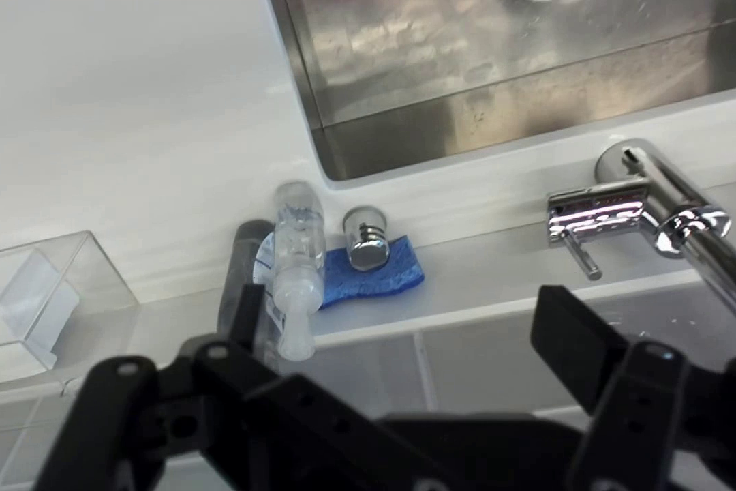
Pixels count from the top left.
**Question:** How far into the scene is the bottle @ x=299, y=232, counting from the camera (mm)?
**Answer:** 453 mm.

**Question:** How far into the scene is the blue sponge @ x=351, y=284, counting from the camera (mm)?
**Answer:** 487 mm.

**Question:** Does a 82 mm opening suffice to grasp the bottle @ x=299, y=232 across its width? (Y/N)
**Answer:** Y.

